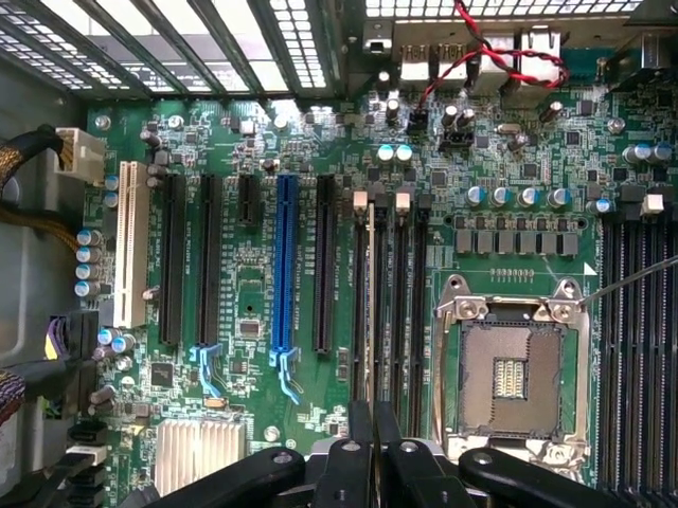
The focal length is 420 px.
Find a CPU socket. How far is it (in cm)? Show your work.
Position in the image: (511, 364)
Endpoints: (433, 374), (588, 379)
Size in the image = √((588 - 433)² + (379 - 374)²) = 155 px
Actual size ≈ 7.7 cm
Distance from the camera = focal length · actual size / size in the image = 420 · 7.7 / 155 = 20.9 cm
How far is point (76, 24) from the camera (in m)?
0.160
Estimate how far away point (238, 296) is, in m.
0.223
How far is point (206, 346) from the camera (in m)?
0.215
